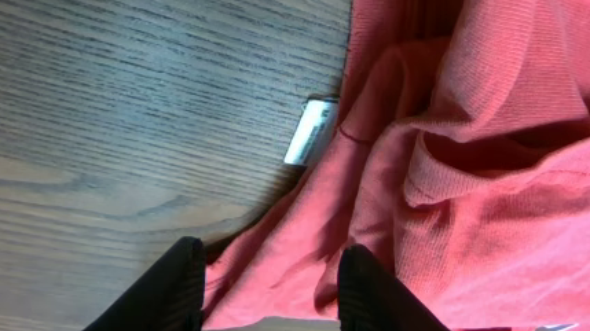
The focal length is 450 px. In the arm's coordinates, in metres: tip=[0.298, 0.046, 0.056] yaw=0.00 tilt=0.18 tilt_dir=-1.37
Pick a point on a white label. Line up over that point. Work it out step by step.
White label: at (315, 128)
Spot straight below the gripper: (265, 85)
Offset right in the picture ≈ 0.018 m
Offset up in the picture ≈ -0.019 m
Picture right, in the arm's axes = (cos(yaw), sin(yaw)) = (cos(0.00), sin(0.00)) = (1.000, 0.000)
Picture up, in the arm's axes = (-sin(yaw), cos(yaw)) = (0.000, 1.000)
Move = offset right × picture right + offset up × picture up = 0.018 × (1.000, 0.000) + (-0.019) × (0.000, 1.000) = (0.018, -0.019) m
Goal = tip + move = (0.298, 0.046) + (0.018, -0.019) = (0.316, 0.027) m
Length of the move = √(0.018² + (-0.019)²) = 0.026 m
Already lined up (within 0.02 m)? 0.026 ≥ 0.02, so no
